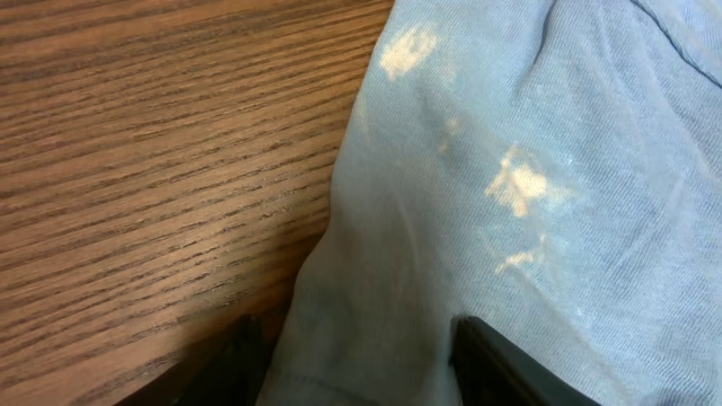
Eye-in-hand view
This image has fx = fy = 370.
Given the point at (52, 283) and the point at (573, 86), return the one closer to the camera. The point at (52, 283).
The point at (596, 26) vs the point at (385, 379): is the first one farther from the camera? yep
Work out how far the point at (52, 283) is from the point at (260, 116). ~7.0 cm
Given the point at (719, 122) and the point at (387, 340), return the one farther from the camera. It's the point at (719, 122).
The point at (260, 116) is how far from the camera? Roughly 10.8 cm from the viewpoint.
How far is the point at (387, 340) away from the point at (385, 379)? That's roughly 1.1 cm.
